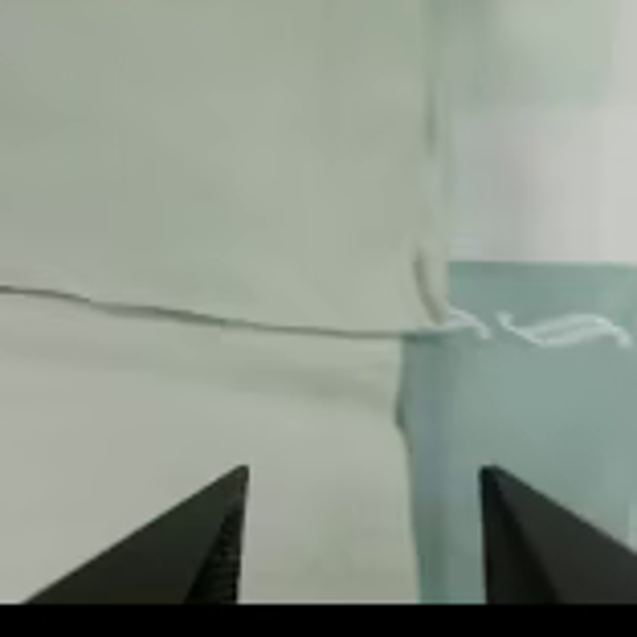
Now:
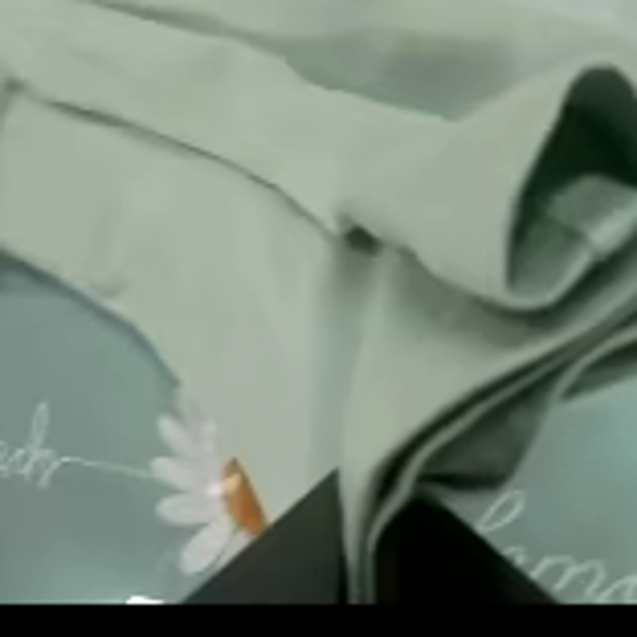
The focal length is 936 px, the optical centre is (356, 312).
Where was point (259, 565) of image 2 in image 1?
on the gripper
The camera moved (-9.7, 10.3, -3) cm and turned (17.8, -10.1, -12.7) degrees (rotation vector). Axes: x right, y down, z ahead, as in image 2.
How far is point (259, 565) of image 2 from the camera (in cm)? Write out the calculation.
In image 1: it moves with the camera, so can't triangulate
Estimated depth ≈ 14.1 cm
